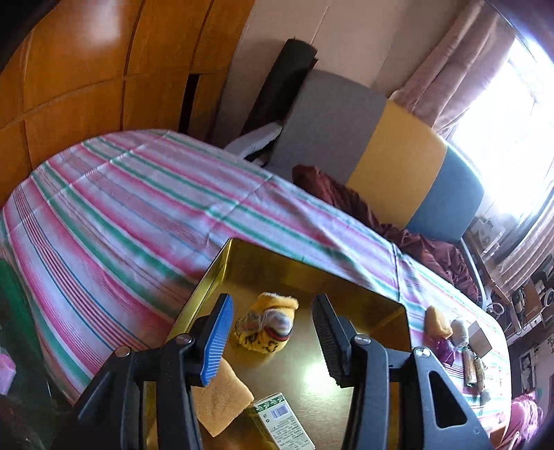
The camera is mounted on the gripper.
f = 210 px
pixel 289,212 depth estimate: 40.7 cm
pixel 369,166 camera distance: 83.4 cm
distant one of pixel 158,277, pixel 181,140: pixel 181,140
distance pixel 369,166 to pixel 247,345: 89.8 cm
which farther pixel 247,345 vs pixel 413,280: pixel 413,280
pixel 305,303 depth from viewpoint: 28.0 cm
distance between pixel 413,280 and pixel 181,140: 67.5 cm
